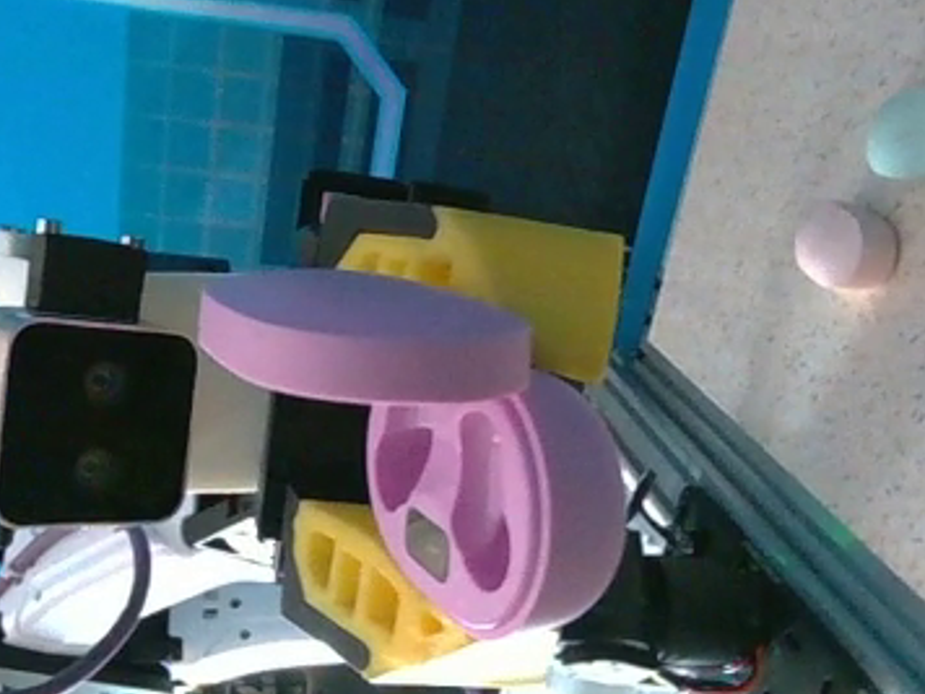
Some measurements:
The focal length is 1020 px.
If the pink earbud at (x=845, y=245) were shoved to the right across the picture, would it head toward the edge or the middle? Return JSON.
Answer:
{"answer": "the edge"}
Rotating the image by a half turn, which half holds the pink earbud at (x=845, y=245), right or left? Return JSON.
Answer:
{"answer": "left"}
